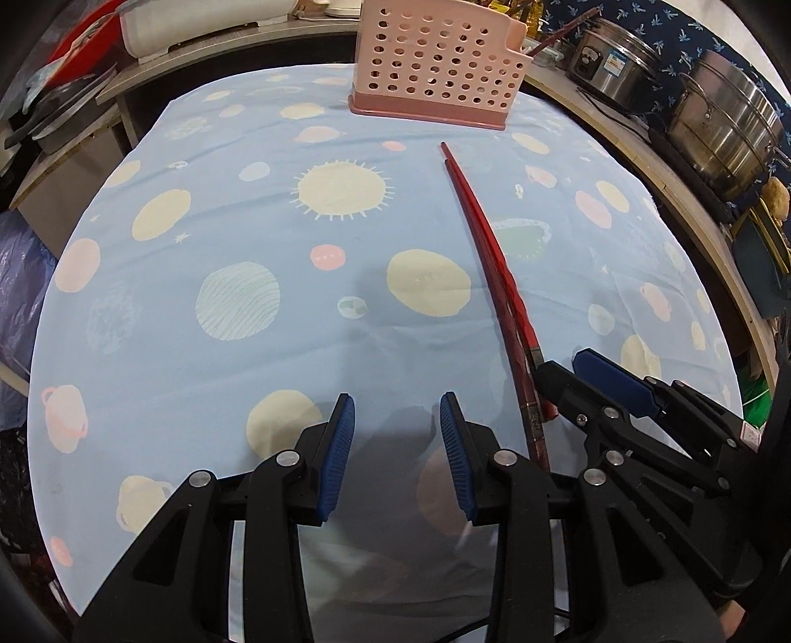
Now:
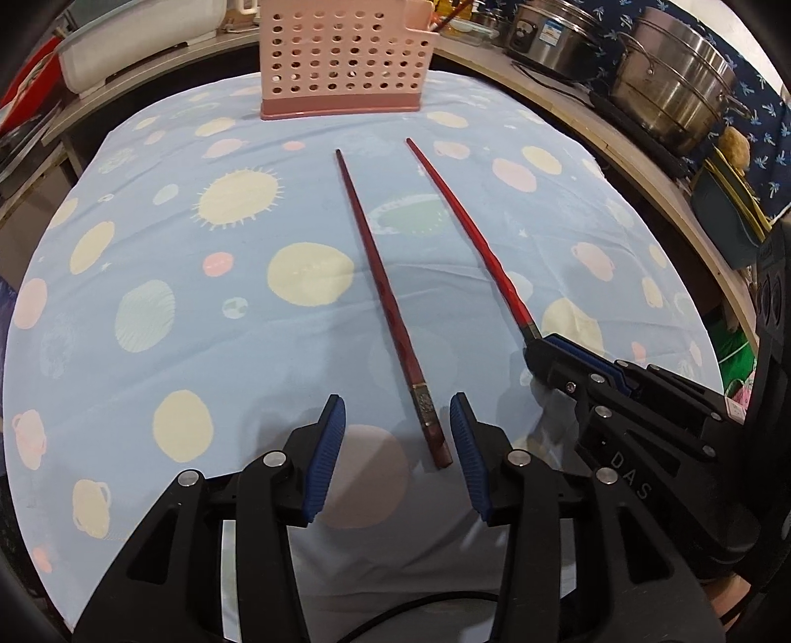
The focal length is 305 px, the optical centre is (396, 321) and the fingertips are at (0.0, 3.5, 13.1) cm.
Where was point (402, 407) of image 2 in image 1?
[512, 423]
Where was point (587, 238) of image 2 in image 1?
[651, 279]
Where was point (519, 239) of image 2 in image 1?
[602, 275]
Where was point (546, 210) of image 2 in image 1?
[619, 248]
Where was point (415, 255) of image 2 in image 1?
[523, 279]
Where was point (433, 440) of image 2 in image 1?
[539, 457]
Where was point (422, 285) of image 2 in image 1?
[531, 308]
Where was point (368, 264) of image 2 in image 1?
[487, 281]
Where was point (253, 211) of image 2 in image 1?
[363, 208]
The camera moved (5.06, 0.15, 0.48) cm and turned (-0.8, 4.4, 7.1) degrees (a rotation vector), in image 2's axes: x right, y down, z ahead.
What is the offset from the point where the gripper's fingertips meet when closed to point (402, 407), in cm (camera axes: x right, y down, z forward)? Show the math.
In image 1: (512, 423)
Lens distortion: too large to triangulate
Depth by eye ≈ 13.5 cm
Right of the camera = (x - centre x) * depth / focal length = (402 - 396) * 13.5 / 305 = 0.3 cm
Down from the camera = (y - centre y) * depth / focal length = (407 - 321) * 13.5 / 305 = 3.8 cm
From the fingertips = (right, down, depth) - fingertips = (0.3, 3.8, 13.5) - (0.0, 3.5, 13.1) = (0.3, 0.3, 0.4) cm
Would closing now pinch that exact spot? yes
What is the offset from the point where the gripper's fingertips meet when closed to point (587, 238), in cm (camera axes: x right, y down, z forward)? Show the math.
In image 1: (651, 279)
Lens distortion: too large to triangulate
Depth by eye ≈ 22.9 cm
Right of the camera ≈ 17.3 cm
Down from the camera ≈ -7.5 cm
From the fingertips = (right, down, depth) - fingertips = (17.3, -7.5, 22.9) - (0.0, 3.5, 13.1) = (17.3, -11.0, 9.8) cm
Would closing now pinch that exact spot? no
